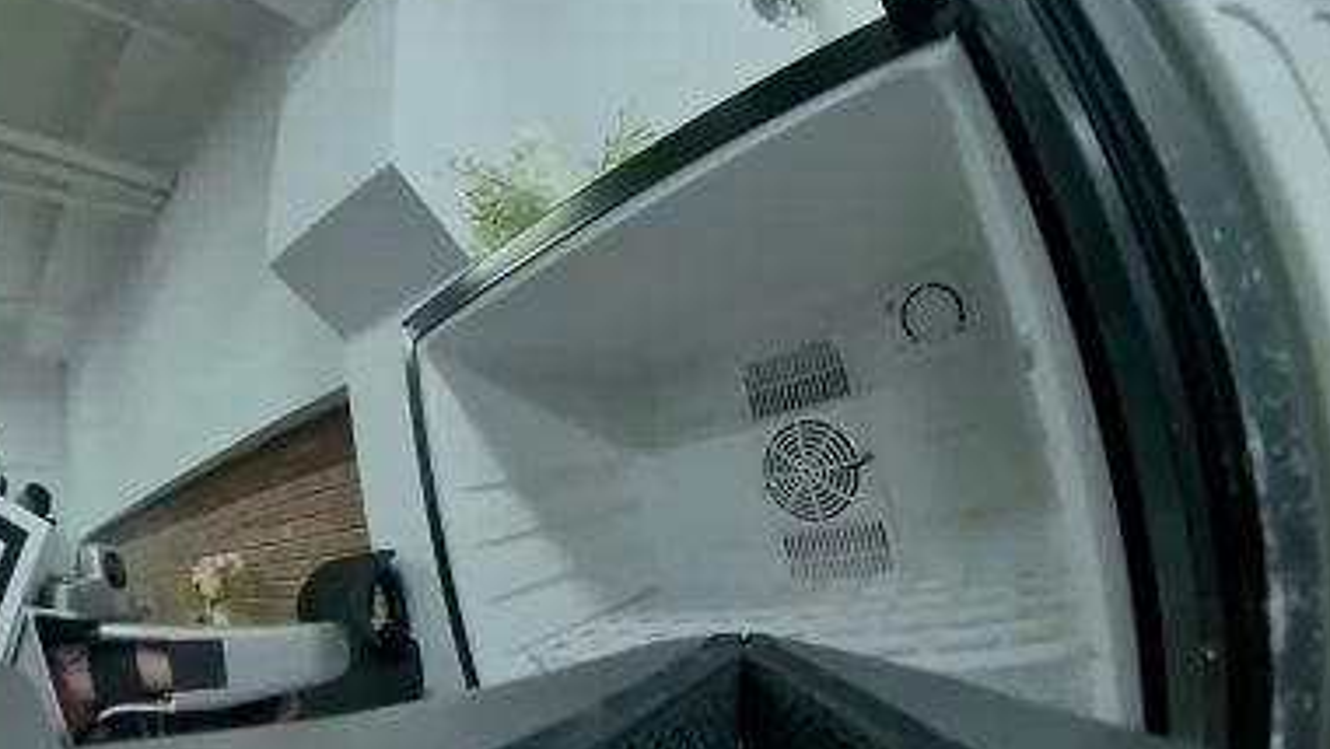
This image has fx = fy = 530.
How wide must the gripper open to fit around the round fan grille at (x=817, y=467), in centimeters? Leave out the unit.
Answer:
7.8
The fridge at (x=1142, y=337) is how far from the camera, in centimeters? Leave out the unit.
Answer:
10.5
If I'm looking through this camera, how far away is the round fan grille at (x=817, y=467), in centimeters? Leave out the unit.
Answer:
39.9
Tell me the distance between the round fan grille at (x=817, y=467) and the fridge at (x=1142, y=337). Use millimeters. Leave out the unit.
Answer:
304
